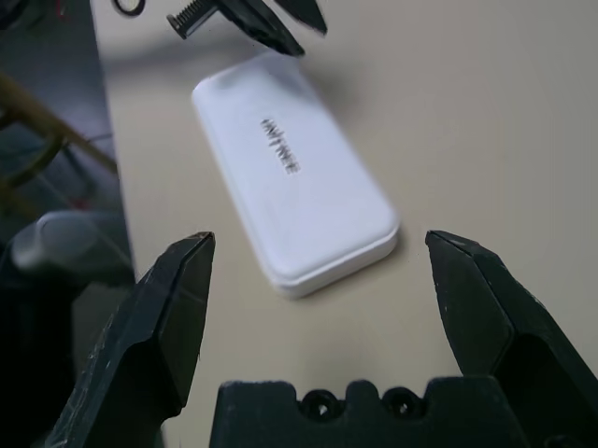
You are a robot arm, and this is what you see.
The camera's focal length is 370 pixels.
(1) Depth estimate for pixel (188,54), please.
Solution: 35.7 centimeters
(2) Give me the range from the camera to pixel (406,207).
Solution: 24.4 centimeters
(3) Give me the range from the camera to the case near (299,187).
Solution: 26.0 centimeters
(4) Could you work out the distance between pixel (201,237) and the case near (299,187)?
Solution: 15.4 centimeters
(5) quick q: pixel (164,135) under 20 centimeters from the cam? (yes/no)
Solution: no
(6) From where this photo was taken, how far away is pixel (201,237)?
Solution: 11.2 centimeters
